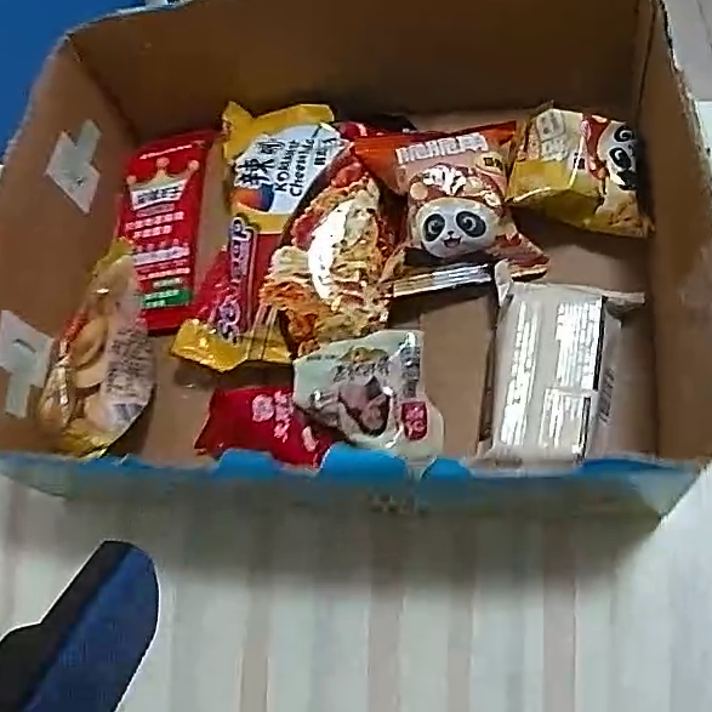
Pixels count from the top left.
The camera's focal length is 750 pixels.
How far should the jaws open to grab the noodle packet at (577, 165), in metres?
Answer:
0.066 metres
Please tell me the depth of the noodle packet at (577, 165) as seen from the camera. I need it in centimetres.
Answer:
36.9 centimetres
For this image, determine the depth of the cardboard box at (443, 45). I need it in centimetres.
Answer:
40.6 centimetres
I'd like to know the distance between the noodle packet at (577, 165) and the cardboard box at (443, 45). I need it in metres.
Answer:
0.111 metres
